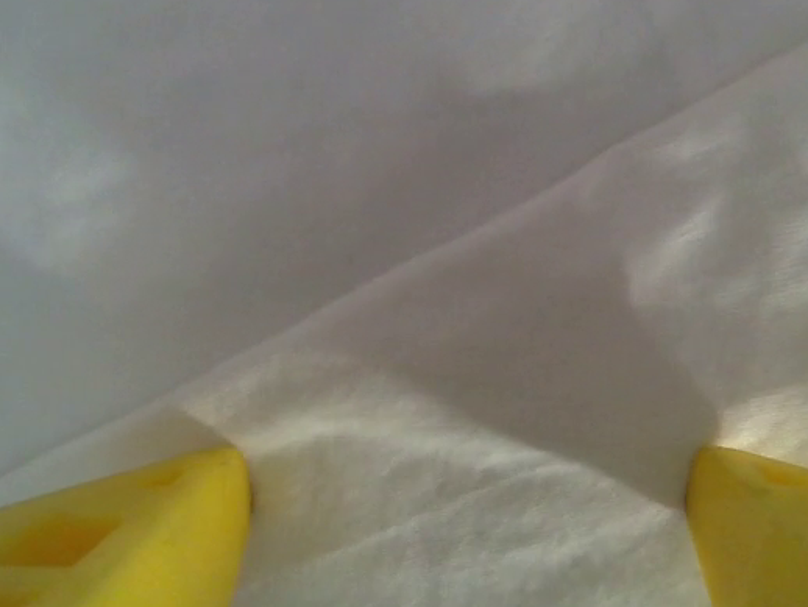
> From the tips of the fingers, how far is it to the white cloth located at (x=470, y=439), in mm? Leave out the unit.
5
